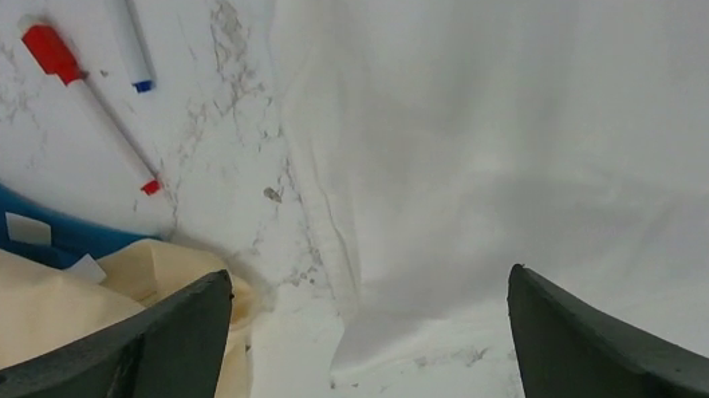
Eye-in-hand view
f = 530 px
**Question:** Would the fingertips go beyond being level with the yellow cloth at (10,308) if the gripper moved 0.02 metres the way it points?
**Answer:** No.

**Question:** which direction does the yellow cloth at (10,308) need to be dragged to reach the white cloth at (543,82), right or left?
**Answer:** Right.

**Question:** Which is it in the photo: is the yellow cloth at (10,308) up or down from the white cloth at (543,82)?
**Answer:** Down.

